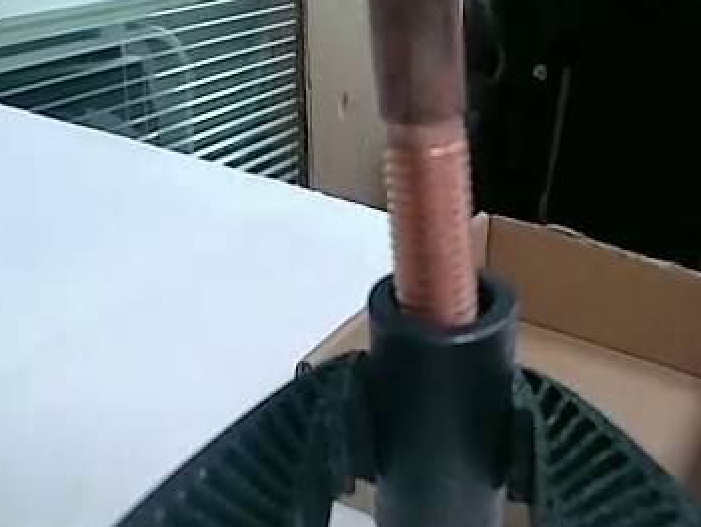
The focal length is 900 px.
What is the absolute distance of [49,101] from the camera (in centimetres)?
114.1

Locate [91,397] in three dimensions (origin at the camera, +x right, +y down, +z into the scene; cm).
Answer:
(-10.1, 5.3, 37.4)

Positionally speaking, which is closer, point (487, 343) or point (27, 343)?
point (487, 343)

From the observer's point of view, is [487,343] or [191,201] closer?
[487,343]

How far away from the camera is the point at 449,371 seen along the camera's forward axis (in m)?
0.121

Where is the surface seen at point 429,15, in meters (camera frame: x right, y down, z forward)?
(0.009, -0.029, 0.104)

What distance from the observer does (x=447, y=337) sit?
118mm

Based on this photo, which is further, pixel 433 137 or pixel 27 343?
pixel 27 343

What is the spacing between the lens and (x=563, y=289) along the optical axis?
0.428m

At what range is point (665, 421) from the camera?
37.5 cm

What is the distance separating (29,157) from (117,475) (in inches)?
12.16

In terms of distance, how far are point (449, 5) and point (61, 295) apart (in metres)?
0.370

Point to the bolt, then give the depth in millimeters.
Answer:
(417,149), 112 millimeters

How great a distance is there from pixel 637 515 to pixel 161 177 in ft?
1.661

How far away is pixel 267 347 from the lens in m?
0.411

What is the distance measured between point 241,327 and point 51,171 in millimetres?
211

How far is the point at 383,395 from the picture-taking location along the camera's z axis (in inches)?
5.01

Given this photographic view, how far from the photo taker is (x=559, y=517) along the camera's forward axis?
0.097m
